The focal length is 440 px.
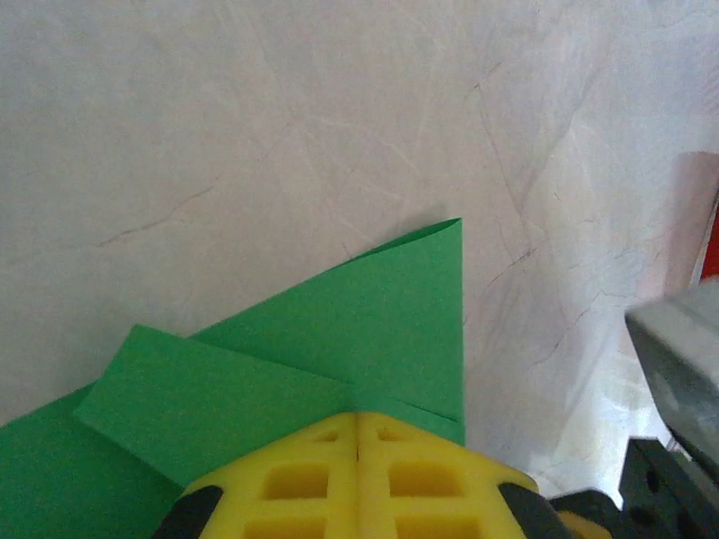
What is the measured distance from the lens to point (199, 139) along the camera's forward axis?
0.061 meters

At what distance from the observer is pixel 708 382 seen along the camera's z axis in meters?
0.087

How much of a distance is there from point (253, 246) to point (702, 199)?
0.380m

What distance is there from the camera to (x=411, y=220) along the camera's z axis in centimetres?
9.5

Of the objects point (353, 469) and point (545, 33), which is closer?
point (353, 469)

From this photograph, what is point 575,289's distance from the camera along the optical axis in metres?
0.174

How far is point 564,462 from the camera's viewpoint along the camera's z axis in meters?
0.212

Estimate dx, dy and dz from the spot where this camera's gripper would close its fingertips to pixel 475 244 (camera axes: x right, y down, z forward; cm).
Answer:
(3.1, -4.2, 2.2)

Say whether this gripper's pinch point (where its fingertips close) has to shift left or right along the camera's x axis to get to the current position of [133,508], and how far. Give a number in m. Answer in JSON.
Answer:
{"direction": "left", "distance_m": 0.033}

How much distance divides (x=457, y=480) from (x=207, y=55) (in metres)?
0.071

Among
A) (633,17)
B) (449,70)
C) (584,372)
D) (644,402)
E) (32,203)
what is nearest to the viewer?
(32,203)

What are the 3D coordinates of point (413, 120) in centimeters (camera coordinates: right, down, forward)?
(1.2, -3.1, 9.0)

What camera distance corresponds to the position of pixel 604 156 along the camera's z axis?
16.8cm

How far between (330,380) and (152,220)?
4.4 cm

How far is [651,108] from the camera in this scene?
0.197m

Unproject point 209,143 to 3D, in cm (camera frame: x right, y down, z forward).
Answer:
(-2.0, -1.8, 6.1)

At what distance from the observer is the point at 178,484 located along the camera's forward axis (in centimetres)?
6.8

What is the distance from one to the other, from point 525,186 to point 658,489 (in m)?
0.100

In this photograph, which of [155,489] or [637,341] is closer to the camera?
[155,489]

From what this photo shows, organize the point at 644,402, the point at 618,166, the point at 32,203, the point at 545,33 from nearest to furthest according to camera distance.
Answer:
the point at 32,203, the point at 545,33, the point at 618,166, the point at 644,402

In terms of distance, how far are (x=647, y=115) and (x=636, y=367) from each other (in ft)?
0.542

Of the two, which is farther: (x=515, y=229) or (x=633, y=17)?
(x=633, y=17)

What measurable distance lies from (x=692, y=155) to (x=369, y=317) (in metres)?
0.292

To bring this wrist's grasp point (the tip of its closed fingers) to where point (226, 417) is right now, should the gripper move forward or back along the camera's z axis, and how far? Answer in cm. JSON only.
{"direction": "back", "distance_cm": 2.3}

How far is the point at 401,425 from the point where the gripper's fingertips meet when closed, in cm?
1.4

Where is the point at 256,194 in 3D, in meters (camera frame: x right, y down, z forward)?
(-0.015, -0.012, 0.068)

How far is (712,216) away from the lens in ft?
1.185
